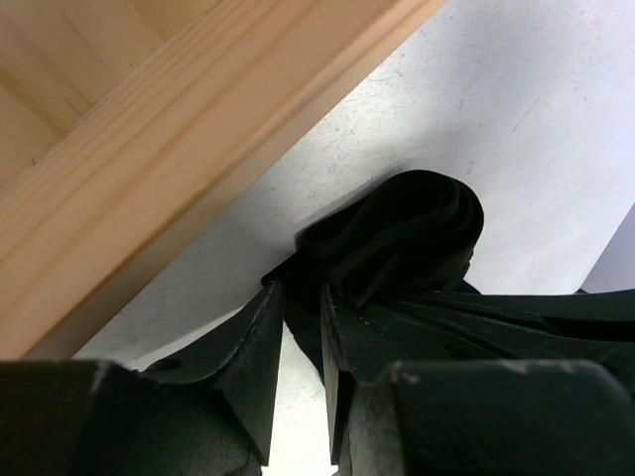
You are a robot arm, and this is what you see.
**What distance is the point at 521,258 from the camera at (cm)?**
~32.6 cm

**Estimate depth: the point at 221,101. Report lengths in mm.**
~64 mm

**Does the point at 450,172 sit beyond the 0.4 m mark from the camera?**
Nope

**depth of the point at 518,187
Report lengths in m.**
~0.247 m

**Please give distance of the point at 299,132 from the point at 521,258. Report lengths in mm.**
~319 mm

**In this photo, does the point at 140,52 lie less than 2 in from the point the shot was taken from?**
Nope

